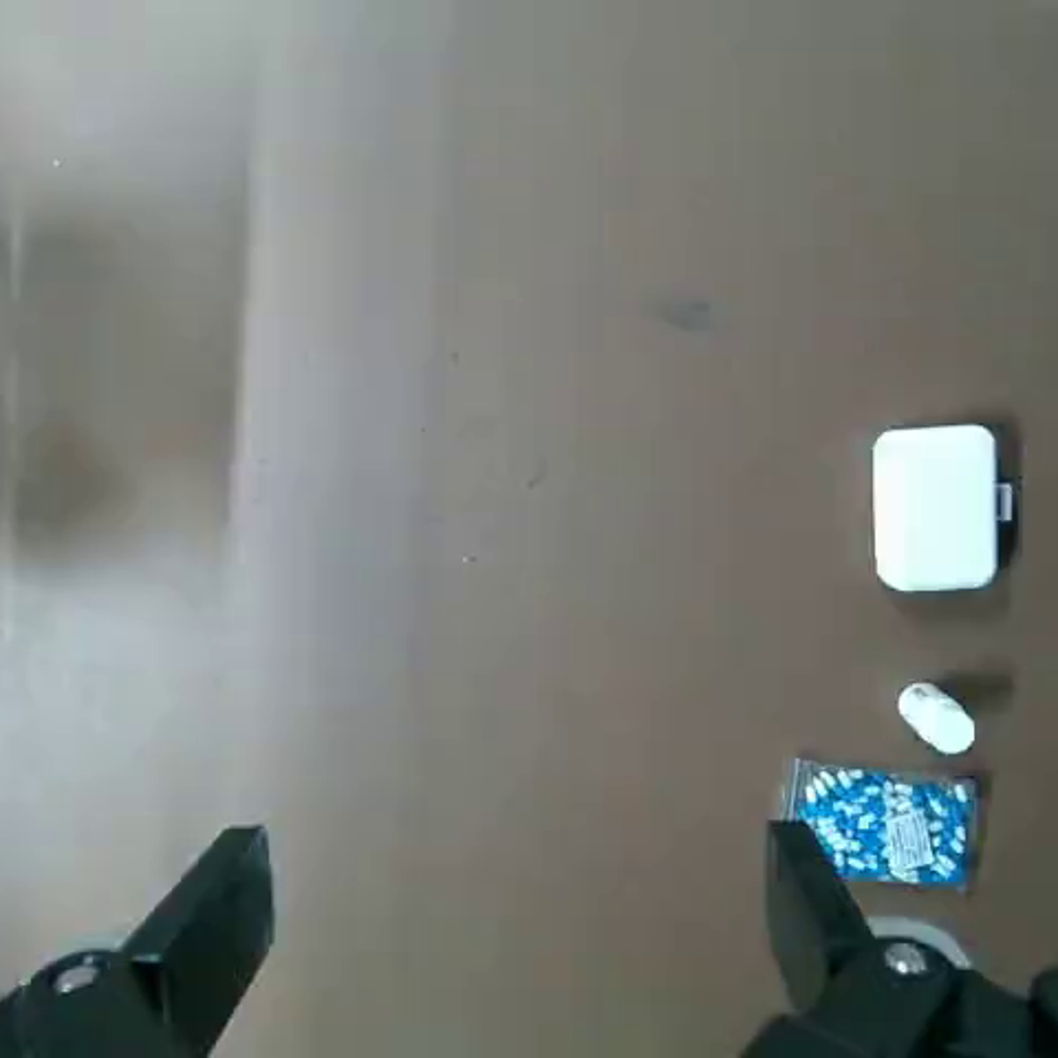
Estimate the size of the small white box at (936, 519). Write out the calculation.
Real size ~ 10.5 cm
Endpoints: (936, 428), (936, 589)
Size in pixels = 589 - 428 = 161 px
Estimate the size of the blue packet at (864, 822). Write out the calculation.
Real size ~ 14.0 cm
Endpoints: (782, 813), (975, 836)
Size in pixels = sqrt((975 - 782)**2 + (836 - 813)**2) = 194 px
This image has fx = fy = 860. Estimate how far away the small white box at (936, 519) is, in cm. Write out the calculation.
Distance = focal length * real size / size in pixels = 860 * 10.5 / 161 = 56.1 cm
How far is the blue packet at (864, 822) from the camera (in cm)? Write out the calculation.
Distance = focal length * real size / size in pixels = 860 * 14.0 / 194 = 62.1 cm
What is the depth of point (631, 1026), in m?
0.645
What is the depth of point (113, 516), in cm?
60.6
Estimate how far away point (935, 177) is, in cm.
56.2
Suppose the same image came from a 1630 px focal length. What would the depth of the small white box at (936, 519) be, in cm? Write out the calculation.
Distance = focal length * real size / size in pixels = 1630 * 10.5 / 161 = 106.3 cm
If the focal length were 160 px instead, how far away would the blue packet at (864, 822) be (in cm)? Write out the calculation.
Distance = focal length * real size / size in pixels = 160 * 14.0 / 194 = 11.5 cm
